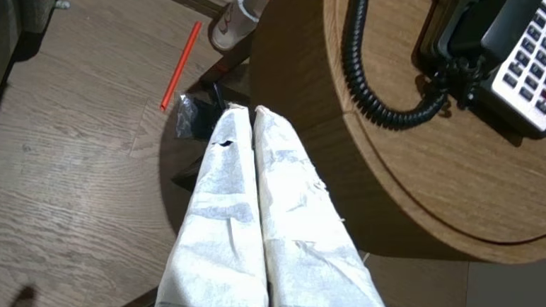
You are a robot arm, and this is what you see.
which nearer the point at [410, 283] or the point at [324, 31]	the point at [324, 31]
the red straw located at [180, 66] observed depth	1.005 m
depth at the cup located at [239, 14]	0.898 m
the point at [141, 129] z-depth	0.935 m
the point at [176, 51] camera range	1.004 m
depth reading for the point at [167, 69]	0.987 m
